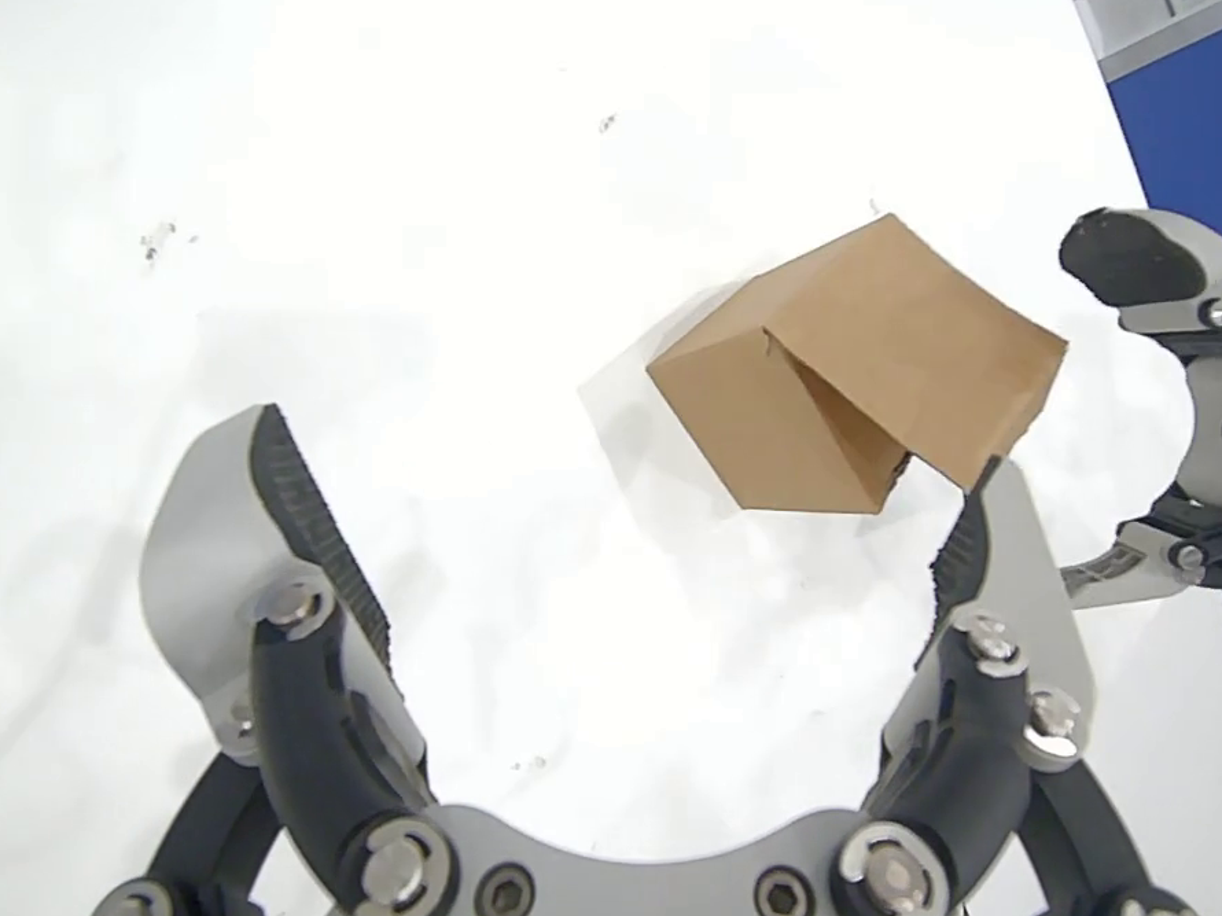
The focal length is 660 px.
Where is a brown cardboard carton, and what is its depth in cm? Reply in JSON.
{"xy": [851, 360], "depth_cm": 21.4}
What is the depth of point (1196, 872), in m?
1.637
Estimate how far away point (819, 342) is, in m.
0.215
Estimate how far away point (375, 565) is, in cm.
22.7
